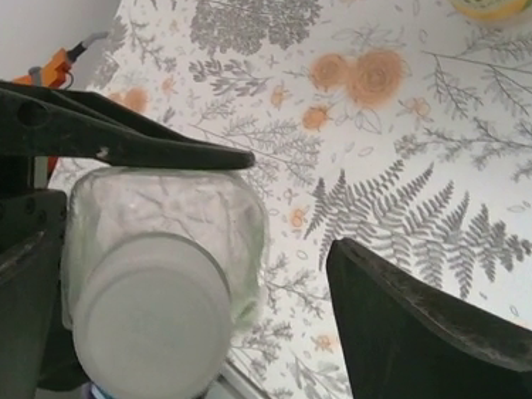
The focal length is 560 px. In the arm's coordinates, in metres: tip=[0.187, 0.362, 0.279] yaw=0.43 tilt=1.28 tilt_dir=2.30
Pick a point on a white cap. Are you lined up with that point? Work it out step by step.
White cap: pixel (153, 325)
Going straight down, the gripper lands at: (192, 247)
Error right in the image ≈ 0.020 m, ignoring height (the point only appears left of the landing spot because of the viewpoint)
Error up in the image ≈ -0.021 m
Image right, in the arm's axes = (cos(yaw), sin(yaw)) = (cos(0.43), sin(0.43)) = (0.909, 0.417)
Image up, in the arm's axes = (-sin(yaw), cos(yaw)) = (-0.417, 0.909)
Move = error right × image right + error up × image up = 0.020 × (0.909, 0.417) + (-0.021) × (-0.417, 0.909) = (0.027, -0.011) m
New position = tip + move = (0.187, 0.362) + (0.027, -0.011) = (0.214, 0.351) m
Distance to move = √(0.027² + (-0.011)²) = 0.029 m
Lined up (within 0.02 m)? 0.029 ≥ 0.02, so no
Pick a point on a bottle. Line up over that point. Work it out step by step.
Bottle: pixel (165, 244)
Going straight down, the gripper lands at: (192, 247)
Error right in the image ≈ 0.019 m, ignoring height (the point only appears left of the landing spot because of the viewpoint)
Error up in the image ≈ -0.006 m
Image right, in the arm's axes = (cos(yaw), sin(yaw)) = (cos(0.43), sin(0.43)) = (0.909, 0.417)
Image up, in the arm's axes = (-sin(yaw), cos(yaw)) = (-0.417, 0.909)
Move = error right × image right + error up × image up = 0.019 × (0.909, 0.417) + (-0.006) × (-0.417, 0.909) = (0.020, 0.002) m
New position = tip + move = (0.187, 0.362) + (0.020, 0.002) = (0.207, 0.364) m
Distance to move = √(0.020² + 0.002²) = 0.02010 m
Lined up before moving (within 0.02 m)? 0.02010 ≥ 0.02, so no
